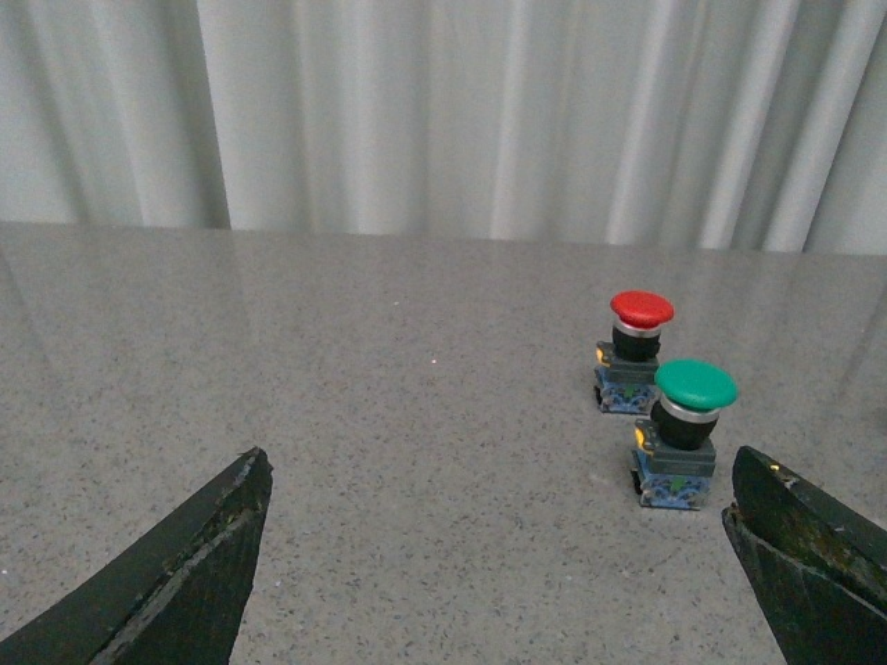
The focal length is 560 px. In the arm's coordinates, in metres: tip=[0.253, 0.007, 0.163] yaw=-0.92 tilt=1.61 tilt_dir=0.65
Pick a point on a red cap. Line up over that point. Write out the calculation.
Red cap: pixel (645, 311)
Where the gripper would land: below the image
Error right in the image ≈ 0.118 m
Error up in the image ≈ 0.228 m
Image right, in the arm's axes = (cos(yaw), sin(yaw)) = (cos(-0.92), sin(-0.92)) = (0.606, -0.796)
Image up, in the arm's axes = (-sin(yaw), cos(yaw)) = (0.796, 0.606)
Move = error right × image right + error up × image up = 0.118 × (0.606, -0.796) + 0.228 × (0.796, 0.606) = (0.253, 0.044) m
New position = tip + move = (0.253, 0.007) + (0.253, 0.044) = (0.506, 0.051) m
Distance to move = √(0.253² + 0.044²) = 0.257 m
Lined up before moving (within 0.02 m)? 0.257 ≥ 0.02, so no
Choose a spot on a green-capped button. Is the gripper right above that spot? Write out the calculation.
Green-capped button: pixel (700, 387)
Where the gripper would land: below the image
Error right in the image ≈ 0.117 m
Error up in the image ≈ 0.142 m
Image right, in the arm's axes = (cos(yaw), sin(yaw)) = (cos(-0.92), sin(-0.92)) = (0.606, -0.796)
Image up, in the arm's axes = (-sin(yaw), cos(yaw)) = (0.796, 0.606)
Move = error right × image right + error up × image up = 0.117 × (0.606, -0.796) + 0.142 × (0.796, 0.606) = (0.184, -0.007) m
New position = tip + move = (0.253, 0.007) + (0.184, -0.007) = (0.437, 0.000) m
Distance to move = √(0.184² + (-0.007)²) = 0.184 m
Lined up (within 0.02 m)? 0.184 ≥ 0.02, so no
